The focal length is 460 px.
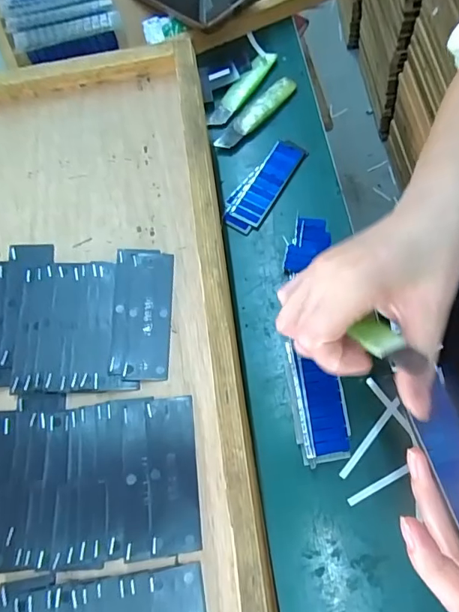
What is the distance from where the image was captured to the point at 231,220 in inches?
16.52

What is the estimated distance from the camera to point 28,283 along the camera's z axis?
1.143 ft

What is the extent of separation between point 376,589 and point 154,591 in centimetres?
15.2

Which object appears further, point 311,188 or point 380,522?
point 311,188

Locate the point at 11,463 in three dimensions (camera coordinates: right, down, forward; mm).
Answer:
(-136, 101, 304)

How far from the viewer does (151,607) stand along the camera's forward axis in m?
0.259

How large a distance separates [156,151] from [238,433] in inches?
9.25

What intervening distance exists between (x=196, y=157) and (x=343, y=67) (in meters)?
1.344

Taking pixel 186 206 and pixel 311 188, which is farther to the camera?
pixel 311 188

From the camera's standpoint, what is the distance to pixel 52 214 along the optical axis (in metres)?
0.372

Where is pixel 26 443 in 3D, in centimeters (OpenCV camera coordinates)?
(-12.7, 8.9, 30.6)

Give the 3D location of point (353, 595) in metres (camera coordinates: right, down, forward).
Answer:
(0.087, 0.201, 0.301)

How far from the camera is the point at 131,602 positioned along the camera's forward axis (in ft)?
0.858

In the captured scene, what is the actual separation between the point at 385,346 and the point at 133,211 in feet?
0.723

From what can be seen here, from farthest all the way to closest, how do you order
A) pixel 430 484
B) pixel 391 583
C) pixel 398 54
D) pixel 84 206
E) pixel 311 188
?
pixel 398 54, pixel 311 188, pixel 84 206, pixel 391 583, pixel 430 484

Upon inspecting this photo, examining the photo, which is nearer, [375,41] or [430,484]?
[430,484]

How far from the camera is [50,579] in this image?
0.277 m

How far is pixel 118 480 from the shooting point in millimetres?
290

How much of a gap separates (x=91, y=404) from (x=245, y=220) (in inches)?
8.09

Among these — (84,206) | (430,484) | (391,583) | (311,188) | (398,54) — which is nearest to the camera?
(430,484)

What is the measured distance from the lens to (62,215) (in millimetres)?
371

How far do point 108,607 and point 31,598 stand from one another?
46 mm

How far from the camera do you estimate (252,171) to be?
432 mm
